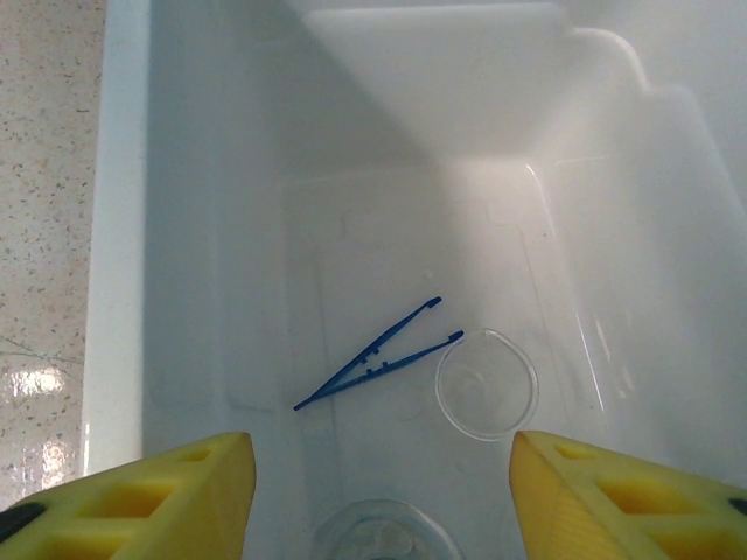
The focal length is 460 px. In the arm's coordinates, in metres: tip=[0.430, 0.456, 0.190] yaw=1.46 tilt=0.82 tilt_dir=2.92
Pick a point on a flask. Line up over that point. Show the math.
Flask: at (379, 534)
Spot straight below the gripper: (344, 452)
Offset right in the image ≈ 0.020 m
Offset up in the image ≈ -0.041 m
Image right, in the arm's axes = (cos(yaw), sin(yaw)) = (cos(1.46), sin(1.46)) = (0.111, 0.994)
Image up, in the arm's axes = (-sin(yaw), cos(yaw)) = (-0.994, 0.111)
Move = offset right * image right + offset up * image up = 0.020 * (0.111, 0.994) + (-0.041) * (-0.994, 0.111) = (0.043, 0.015) m
Target = tip + move = (0.430, 0.456) + (0.043, 0.015) = (0.473, 0.471) m
Length of the move = sqrt(0.043^2 + 0.015^2) = 0.046 m
Lined up before moving (within 0.02 m)? 0.046 >= 0.02, so no
